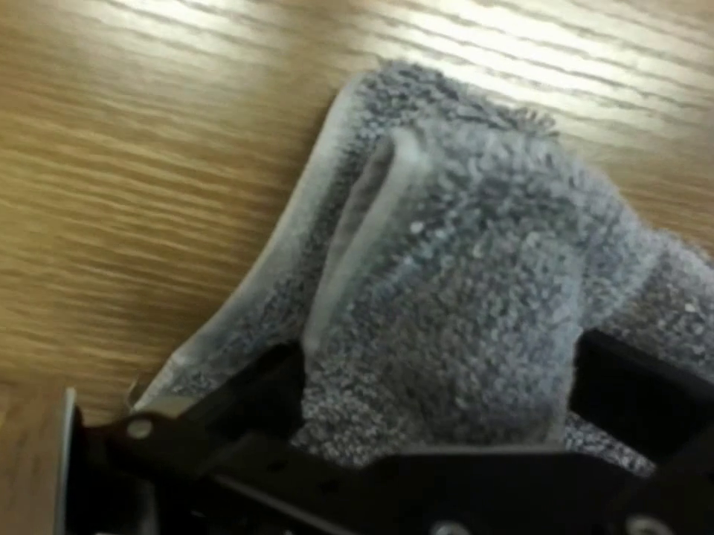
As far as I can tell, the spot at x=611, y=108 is 15.1 centimetres from the camera.
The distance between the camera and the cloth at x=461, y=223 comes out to 13.3 centimetres.
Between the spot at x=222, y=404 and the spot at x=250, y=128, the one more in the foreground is the spot at x=222, y=404.
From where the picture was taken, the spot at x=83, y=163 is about 13.5 centimetres away.
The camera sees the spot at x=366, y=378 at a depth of 14.7 centimetres.
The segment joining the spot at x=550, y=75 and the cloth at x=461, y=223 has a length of 5.0 centimetres.
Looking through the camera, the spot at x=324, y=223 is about 13.8 centimetres away.
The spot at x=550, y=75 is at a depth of 14.7 centimetres.
